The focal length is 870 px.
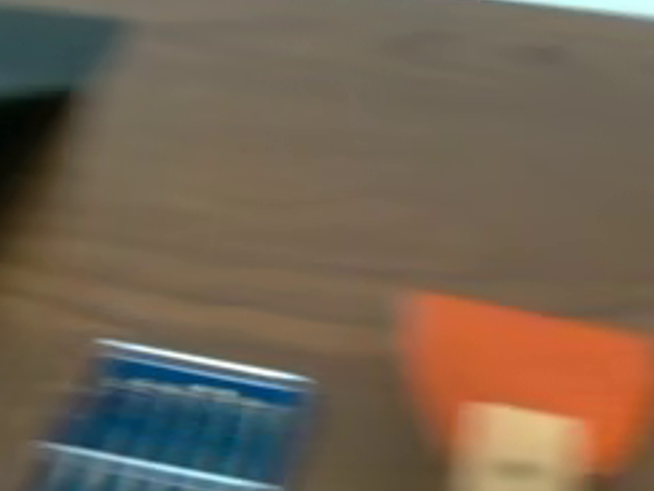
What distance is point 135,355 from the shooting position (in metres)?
0.328

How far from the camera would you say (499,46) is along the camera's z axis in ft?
1.770

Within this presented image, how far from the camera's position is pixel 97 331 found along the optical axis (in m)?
0.337

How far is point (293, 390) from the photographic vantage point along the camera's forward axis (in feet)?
1.044

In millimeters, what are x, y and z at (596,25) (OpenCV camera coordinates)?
(184, -150, 575)

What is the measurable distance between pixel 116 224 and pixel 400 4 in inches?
11.12

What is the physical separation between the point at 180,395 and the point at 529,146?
23.5 centimetres

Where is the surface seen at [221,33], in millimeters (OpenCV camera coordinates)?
(-62, -128, 529)

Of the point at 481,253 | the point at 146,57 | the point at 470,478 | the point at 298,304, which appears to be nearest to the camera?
the point at 470,478

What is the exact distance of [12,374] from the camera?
31.9cm

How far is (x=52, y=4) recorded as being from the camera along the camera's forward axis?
54.2 centimetres

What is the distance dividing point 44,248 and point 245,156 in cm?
10.7

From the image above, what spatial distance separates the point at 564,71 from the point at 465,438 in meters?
0.306

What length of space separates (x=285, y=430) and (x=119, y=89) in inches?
9.56

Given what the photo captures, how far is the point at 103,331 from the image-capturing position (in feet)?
1.105

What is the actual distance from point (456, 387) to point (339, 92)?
0.227 m

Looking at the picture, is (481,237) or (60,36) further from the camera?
(60,36)

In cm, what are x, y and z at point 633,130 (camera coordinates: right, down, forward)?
(17.3, -6.5, 47.4)

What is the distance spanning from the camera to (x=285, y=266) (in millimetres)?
370

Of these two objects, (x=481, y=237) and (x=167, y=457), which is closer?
(x=167, y=457)

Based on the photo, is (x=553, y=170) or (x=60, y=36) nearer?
(x=553, y=170)

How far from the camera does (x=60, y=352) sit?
32.8cm

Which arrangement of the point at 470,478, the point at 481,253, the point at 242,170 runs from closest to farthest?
1. the point at 470,478
2. the point at 481,253
3. the point at 242,170
